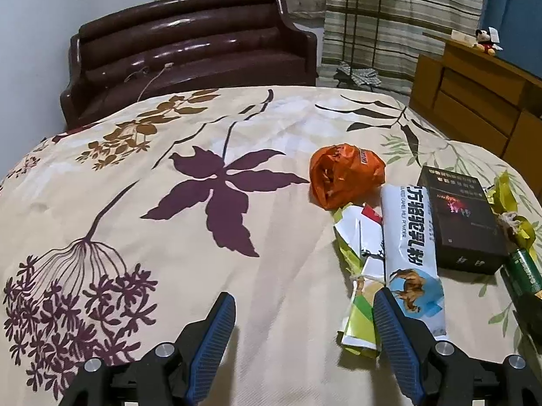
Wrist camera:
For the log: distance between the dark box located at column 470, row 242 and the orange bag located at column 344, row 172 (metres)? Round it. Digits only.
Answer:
0.09
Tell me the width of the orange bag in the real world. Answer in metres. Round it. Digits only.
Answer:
0.05
